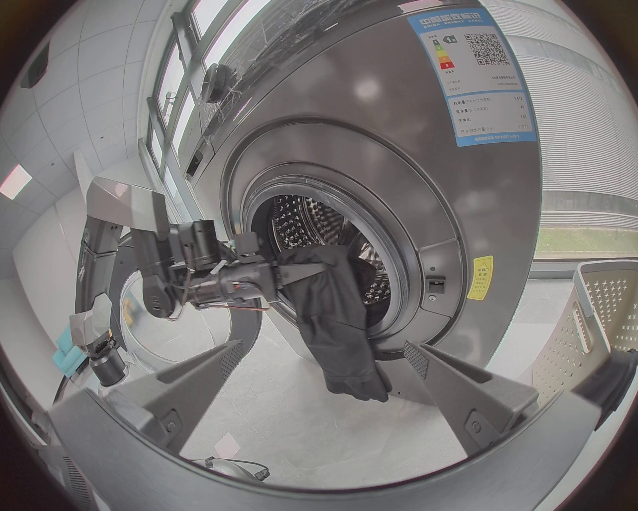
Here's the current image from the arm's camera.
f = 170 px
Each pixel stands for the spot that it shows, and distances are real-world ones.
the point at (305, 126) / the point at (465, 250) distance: 0.194 meters
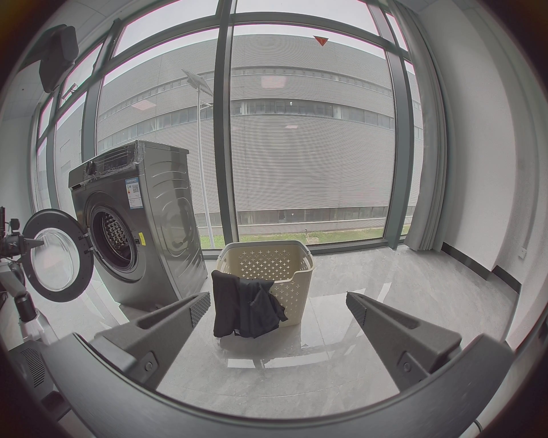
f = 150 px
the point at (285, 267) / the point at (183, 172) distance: 0.740 meters
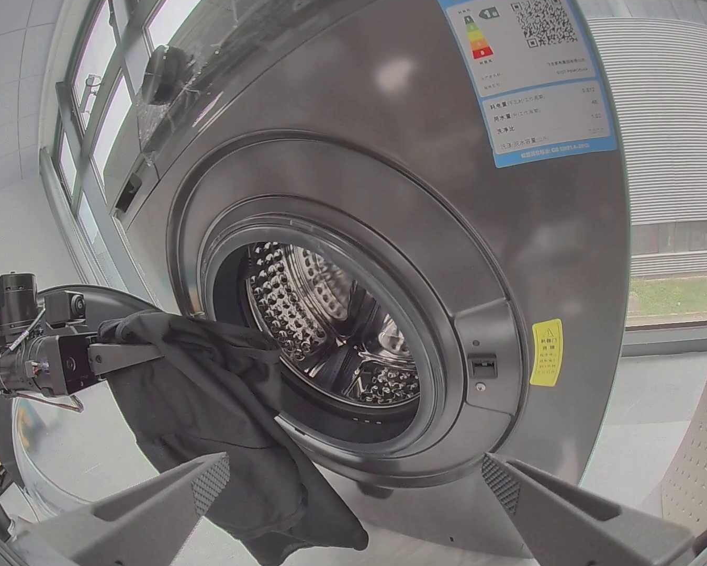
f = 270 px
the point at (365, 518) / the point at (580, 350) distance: 0.551 meters
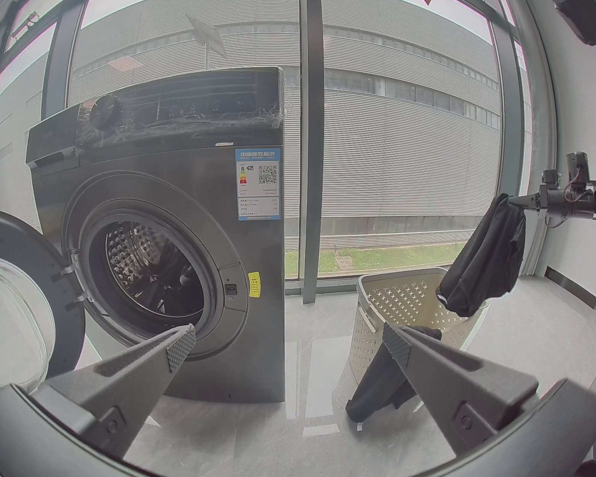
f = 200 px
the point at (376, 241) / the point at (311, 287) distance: 0.460 meters
